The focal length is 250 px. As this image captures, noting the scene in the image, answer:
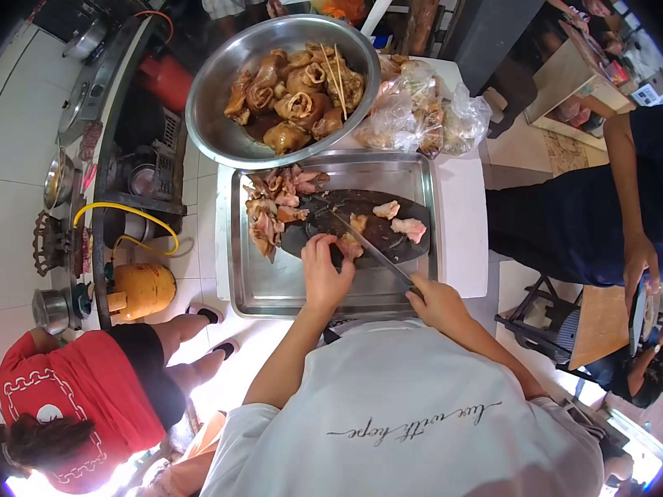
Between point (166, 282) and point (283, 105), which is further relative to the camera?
point (166, 282)

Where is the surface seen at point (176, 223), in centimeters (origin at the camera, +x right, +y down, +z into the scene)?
(-93.1, -16.2, 132.0)

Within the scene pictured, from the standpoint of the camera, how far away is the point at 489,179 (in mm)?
1202

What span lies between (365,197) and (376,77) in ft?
0.792

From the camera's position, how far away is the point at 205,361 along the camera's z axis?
1.010m

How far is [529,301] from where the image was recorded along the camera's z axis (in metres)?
1.077

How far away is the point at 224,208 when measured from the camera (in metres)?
0.524

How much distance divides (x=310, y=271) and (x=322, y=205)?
0.465 ft

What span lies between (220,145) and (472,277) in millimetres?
615

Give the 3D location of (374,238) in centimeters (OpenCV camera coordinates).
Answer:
(8.4, -2.0, 48.8)

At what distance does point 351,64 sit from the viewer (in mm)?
463

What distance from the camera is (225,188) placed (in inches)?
20.68

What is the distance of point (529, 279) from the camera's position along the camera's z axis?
1223mm

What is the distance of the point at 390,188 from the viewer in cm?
50.2

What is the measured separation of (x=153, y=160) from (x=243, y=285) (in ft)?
4.016

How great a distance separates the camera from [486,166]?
4.112 feet

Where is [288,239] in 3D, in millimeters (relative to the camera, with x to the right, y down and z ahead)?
(-85, -18, 500)

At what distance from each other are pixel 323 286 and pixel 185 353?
1.066 m

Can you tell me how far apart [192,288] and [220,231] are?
1.029m
